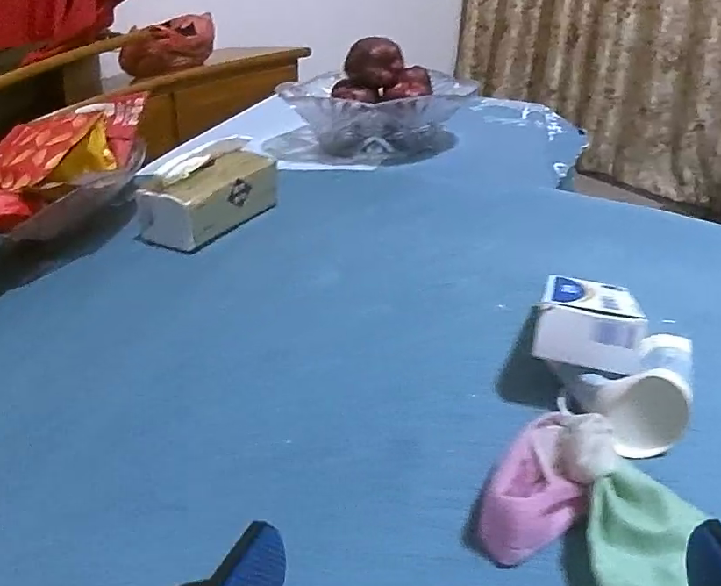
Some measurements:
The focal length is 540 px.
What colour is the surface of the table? Blue
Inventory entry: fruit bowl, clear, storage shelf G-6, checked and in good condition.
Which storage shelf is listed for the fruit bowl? G-6
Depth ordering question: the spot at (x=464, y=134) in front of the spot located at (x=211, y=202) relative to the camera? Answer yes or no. No
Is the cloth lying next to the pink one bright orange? No, it is green.
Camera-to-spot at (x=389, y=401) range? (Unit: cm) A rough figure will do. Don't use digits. Twenty-nine centimetres
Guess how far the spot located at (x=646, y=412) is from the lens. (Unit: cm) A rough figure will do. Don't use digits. Twenty-three centimetres
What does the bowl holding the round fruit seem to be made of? Clear glass or plastic
